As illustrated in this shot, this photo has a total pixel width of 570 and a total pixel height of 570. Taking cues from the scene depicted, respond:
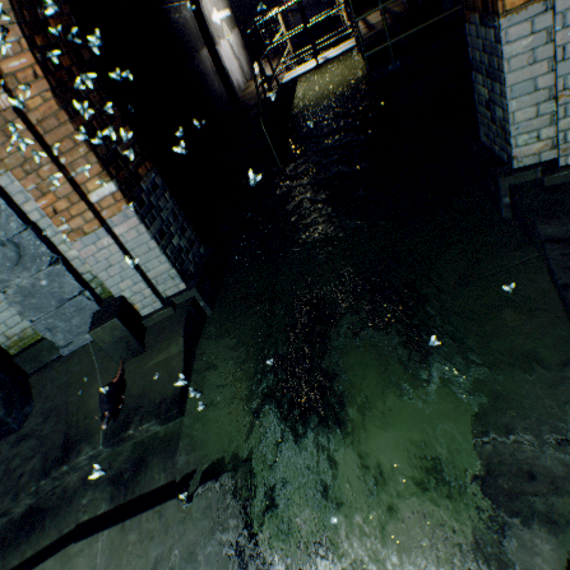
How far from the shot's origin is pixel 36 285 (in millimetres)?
3861

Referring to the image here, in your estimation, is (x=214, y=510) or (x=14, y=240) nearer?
(x=214, y=510)

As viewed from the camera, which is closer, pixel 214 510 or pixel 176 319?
pixel 214 510

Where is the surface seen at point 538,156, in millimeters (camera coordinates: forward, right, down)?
(3489, 2001, -987)

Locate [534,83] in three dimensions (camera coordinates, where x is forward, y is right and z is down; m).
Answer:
(3.22, 1.78, -1.41)

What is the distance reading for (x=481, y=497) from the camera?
6.71 feet

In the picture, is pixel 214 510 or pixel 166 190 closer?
pixel 214 510

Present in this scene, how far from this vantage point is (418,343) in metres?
3.25

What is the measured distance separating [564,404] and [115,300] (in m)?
3.82

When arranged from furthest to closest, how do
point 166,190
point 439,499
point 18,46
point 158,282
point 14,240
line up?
1. point 166,190
2. point 158,282
3. point 14,240
4. point 18,46
5. point 439,499

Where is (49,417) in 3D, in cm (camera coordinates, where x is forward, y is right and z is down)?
(387, -238, 135)

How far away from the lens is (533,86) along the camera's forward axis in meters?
3.23

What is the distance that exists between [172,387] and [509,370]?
2.64 meters

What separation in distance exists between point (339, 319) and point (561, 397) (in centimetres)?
193

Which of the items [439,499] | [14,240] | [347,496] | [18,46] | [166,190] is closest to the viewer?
[439,499]

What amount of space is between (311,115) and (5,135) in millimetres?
8514

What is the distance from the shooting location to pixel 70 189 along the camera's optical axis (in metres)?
3.68

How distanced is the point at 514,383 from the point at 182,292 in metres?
3.20

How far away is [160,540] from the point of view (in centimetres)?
248

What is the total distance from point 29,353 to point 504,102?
4.95 m

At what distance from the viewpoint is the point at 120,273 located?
4109 millimetres

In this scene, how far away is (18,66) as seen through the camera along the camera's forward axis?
3.32 m

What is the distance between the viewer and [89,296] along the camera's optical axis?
4.10m
